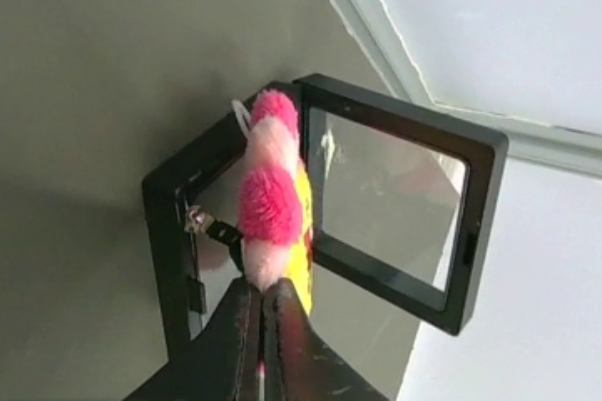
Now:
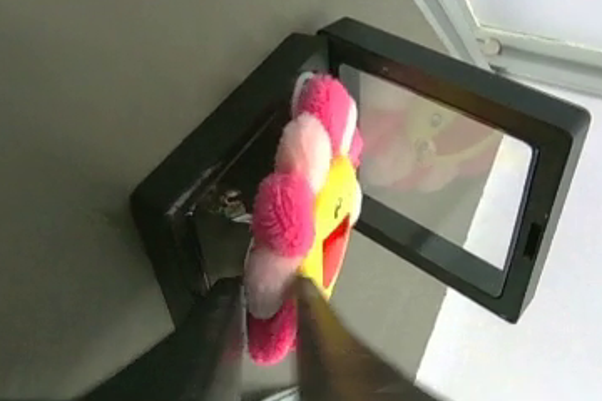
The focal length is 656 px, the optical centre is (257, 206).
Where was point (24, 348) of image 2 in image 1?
[76, 311]
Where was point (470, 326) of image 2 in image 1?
[438, 380]
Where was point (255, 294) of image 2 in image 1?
[254, 278]
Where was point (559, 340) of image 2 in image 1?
[520, 390]
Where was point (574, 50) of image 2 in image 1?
[518, 124]
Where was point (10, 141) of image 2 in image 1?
[82, 142]
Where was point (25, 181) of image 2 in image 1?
[89, 174]
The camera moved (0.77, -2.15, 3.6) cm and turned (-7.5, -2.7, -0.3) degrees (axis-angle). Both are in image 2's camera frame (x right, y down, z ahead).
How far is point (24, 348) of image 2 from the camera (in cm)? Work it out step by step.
In image 1: (76, 311)
Lens distortion: small
Corrected for the turn = (76, 311) rotated by (7.5, 2.7, 0.3) degrees = (111, 223)
Disparity in y = 223 - 348 = -125 px
Pixels from centre = 223 - 206 = 17 px
Depth = (focal length * move down - pixels from centre * move ahead) / disparity = (656 * (-2.15) - 17 * 3.6) / (-125) = (-1410.4 - 61.2) / (-125) = -1471.6 / (-125) = 11.8 cm
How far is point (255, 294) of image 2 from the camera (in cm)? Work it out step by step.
In image 1: (254, 278)
Lens distortion: small
Corrected for the turn = (254, 278) rotated by (7.5, 2.7, 0.3) degrees = (285, 192)
Disparity in y = 192 - 294 = -102 px
Pixels from centre = 192 - 206 = -14 px
Depth = (focal length * move down - pixels from centre * move ahead) / disparity = (656 * (-2.15) - (-14) * 3.6) / (-102) = (-1410.4 - (-50.4)) / (-102) = -1360 / (-102) = 13.3 cm
